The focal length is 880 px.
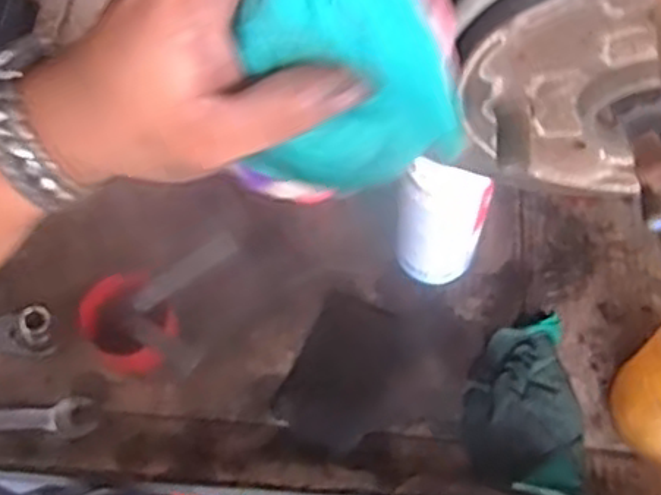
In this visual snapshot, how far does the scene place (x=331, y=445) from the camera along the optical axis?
661 mm

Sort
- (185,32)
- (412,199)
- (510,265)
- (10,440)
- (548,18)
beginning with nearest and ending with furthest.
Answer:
1. (548,18)
2. (185,32)
3. (412,199)
4. (10,440)
5. (510,265)

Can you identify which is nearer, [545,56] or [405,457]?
[545,56]

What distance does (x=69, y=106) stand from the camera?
317 mm

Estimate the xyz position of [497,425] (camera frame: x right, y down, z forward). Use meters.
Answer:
(0.122, 0.129, 0.653)

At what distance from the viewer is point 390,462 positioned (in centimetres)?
65.4

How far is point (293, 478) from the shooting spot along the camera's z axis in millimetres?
635

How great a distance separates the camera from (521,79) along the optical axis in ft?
0.944

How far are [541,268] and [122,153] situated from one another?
1.551 ft

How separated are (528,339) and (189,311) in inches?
10.32

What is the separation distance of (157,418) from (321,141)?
15.71 inches

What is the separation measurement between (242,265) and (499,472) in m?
0.252

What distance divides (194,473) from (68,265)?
0.213 metres

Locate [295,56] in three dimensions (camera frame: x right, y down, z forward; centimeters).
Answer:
(-1.2, -6.4, 29.1)

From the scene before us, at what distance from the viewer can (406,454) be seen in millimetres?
655

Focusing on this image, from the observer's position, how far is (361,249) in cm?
72.2

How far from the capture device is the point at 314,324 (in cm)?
69.4

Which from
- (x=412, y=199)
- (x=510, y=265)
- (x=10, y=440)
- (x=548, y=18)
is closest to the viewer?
(x=548, y=18)

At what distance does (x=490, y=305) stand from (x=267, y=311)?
179 millimetres

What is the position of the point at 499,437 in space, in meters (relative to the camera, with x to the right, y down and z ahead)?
(0.123, 0.137, 0.650)

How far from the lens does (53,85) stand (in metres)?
0.318

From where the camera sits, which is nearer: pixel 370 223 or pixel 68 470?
pixel 68 470
